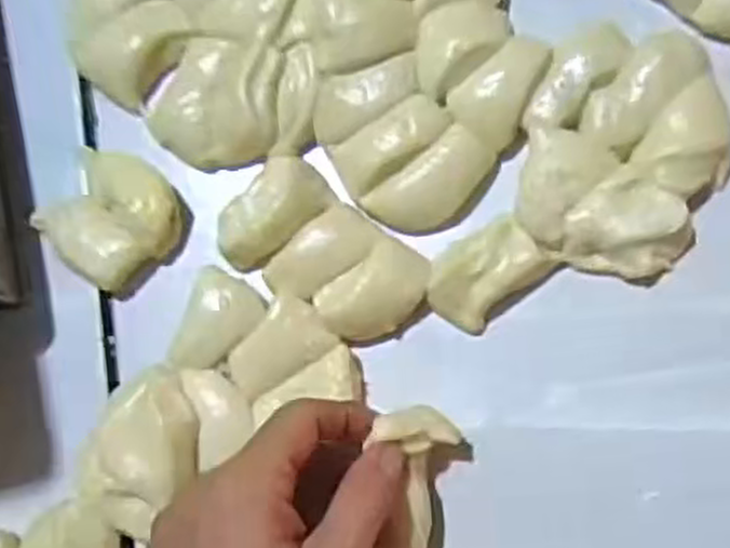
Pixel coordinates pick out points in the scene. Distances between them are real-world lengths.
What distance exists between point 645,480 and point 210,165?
0.884ft

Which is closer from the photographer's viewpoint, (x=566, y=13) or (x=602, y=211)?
(x=602, y=211)

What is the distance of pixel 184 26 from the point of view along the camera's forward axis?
1.346 feet

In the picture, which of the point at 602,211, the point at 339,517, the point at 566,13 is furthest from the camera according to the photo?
the point at 566,13

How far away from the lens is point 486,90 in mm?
379

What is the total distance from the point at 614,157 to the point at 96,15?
24.5 centimetres

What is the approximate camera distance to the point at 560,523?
44.3cm

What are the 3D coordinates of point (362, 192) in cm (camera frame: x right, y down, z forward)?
(-0.1, -3.4, 38.2)

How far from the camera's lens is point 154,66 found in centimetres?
41.1

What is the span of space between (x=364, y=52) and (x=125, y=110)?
0.390 feet

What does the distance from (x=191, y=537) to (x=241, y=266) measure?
0.14 m

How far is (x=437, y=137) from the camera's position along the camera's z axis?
1.241 ft

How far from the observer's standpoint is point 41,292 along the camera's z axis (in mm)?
413

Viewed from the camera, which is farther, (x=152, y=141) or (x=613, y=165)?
(x=152, y=141)

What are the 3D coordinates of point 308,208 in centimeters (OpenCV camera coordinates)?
(-2.5, -2.7, 38.5)

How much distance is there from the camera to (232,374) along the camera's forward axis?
1.242ft

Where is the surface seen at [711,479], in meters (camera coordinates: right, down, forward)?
(0.177, 0.105, 0.427)

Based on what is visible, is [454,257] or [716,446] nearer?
[454,257]

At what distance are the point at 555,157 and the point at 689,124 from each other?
55 millimetres

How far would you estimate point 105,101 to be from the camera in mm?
427

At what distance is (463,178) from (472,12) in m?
0.07

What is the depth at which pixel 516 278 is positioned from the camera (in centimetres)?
36.4

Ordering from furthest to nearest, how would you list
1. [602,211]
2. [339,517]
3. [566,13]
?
[566,13] → [602,211] → [339,517]
